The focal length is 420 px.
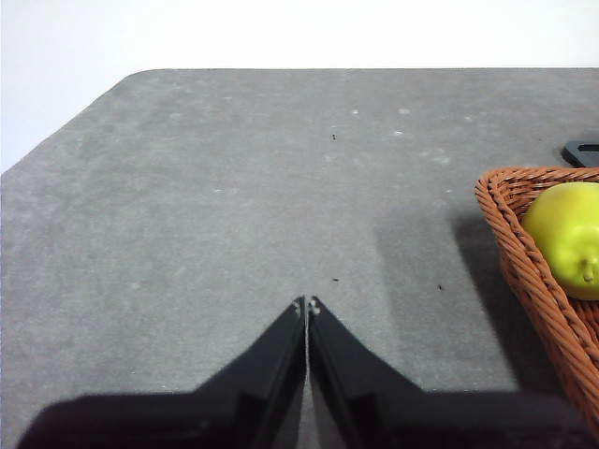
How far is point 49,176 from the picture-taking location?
43.4 centimetres

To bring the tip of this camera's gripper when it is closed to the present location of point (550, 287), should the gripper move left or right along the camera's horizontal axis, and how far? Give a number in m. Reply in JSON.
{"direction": "right", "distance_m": 0.118}

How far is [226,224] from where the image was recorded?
36.2 cm

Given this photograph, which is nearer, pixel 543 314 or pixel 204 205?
pixel 543 314

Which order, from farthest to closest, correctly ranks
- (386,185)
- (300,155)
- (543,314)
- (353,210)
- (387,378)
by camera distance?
(300,155)
(386,185)
(353,210)
(543,314)
(387,378)

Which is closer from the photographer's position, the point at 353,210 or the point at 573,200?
the point at 573,200

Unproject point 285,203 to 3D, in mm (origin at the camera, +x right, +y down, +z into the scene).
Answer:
(-19, -20, 386)

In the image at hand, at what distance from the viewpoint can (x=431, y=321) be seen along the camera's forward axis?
10.76 inches

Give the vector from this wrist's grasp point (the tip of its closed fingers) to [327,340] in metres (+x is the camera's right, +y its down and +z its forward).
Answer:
(0.005, 0.000, -0.032)

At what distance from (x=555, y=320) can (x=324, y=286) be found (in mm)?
147

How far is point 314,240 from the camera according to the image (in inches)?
13.47

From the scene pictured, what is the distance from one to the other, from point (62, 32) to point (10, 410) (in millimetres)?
664

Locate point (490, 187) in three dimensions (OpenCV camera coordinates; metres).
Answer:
(0.122, -0.025, 0.282)

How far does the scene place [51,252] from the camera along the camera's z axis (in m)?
0.335

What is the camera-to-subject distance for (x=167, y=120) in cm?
54.9

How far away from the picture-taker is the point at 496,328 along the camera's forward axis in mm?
268

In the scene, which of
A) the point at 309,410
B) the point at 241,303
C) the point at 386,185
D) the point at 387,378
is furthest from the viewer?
the point at 386,185

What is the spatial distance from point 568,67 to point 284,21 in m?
0.475

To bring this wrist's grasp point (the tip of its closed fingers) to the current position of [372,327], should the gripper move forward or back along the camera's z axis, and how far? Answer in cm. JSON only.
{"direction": "forward", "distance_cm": 13.7}

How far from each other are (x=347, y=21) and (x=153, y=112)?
341 mm

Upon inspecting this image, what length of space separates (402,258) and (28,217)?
322 mm

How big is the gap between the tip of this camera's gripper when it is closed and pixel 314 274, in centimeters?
17.8

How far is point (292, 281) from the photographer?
30.5 cm

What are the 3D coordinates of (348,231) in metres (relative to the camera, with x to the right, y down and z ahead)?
(0.035, 0.005, 0.352)

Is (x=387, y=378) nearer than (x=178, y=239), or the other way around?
(x=387, y=378)

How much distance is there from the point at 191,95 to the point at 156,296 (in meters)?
0.411

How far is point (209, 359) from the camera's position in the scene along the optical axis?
252 mm
